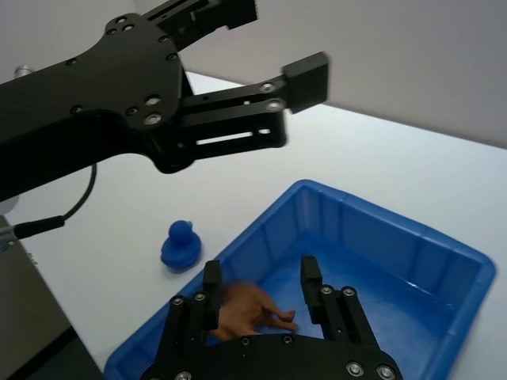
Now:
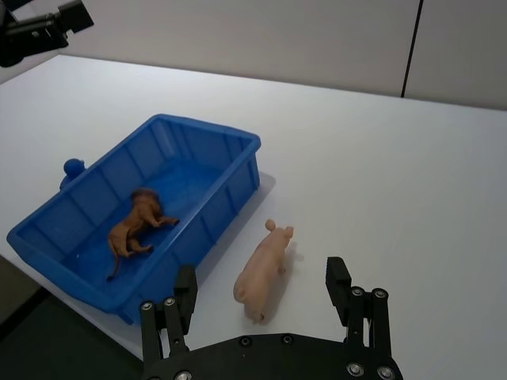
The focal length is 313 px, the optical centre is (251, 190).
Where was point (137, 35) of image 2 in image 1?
[253, 48]
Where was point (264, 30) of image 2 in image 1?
[442, 62]
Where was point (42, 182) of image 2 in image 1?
[136, 232]
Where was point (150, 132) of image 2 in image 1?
[291, 203]
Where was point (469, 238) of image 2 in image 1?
out of view
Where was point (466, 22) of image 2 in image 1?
out of view
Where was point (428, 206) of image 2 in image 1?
out of view
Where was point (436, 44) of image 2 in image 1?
out of view
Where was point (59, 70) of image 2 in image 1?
hidden
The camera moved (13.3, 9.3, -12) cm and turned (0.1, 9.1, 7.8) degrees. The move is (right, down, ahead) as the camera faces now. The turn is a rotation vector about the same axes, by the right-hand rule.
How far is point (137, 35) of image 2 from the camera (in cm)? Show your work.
In image 1: (253, 48)
Lens distortion: small
With the camera's turn undone = (253, 48) rotated by (-0.1, -9.1, -7.8) degrees = (183, 51)
Shift in x = 183 - 137 = 46 px
Pixels from centre = 183 - 251 = -68 px
Depth = (focal length × move right - pixels from centre × move ahead) / shift = (313 × 13.3 - (-68) × (-12)) / 46 = (4162.9 - 816) / 46 = 3346.9 / 46 = 72.8 cm
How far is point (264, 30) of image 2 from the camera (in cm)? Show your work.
In image 1: (442, 62)
Lens distortion: small
With the camera's turn undone = (442, 62) rotated by (-0.1, -9.1, -7.8) degrees = (362, 52)
Shift in x = 362 - 264 = 98 px
Pixels from centre = 362 - 251 = 111 px
Depth = (focal length × move right - pixels from centre × move ahead) / shift = (313 × 13.3 - 111 × (-12)) / 98 = (4162.9 - (-1332)) / 98 = 5494.9 / 98 = 56.1 cm
